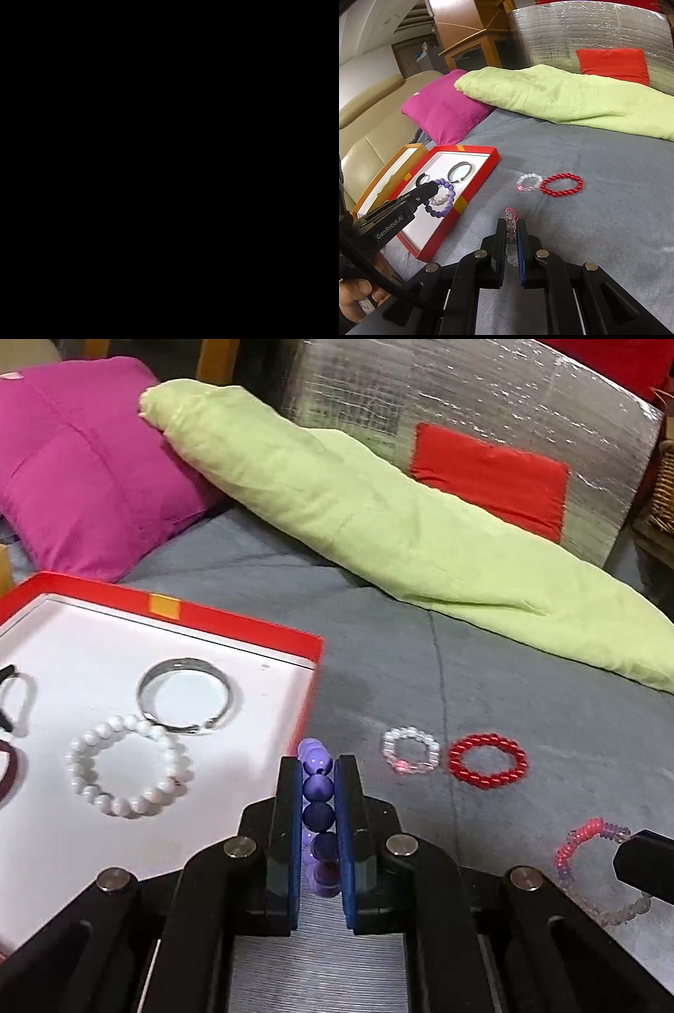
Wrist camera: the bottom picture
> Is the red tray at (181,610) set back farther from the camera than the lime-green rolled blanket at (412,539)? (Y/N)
N
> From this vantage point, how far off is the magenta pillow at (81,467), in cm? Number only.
31.9
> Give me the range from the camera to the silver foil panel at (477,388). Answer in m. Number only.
0.765
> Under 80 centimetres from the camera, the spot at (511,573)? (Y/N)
Y
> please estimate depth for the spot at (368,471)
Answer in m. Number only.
0.548
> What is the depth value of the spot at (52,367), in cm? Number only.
32.7
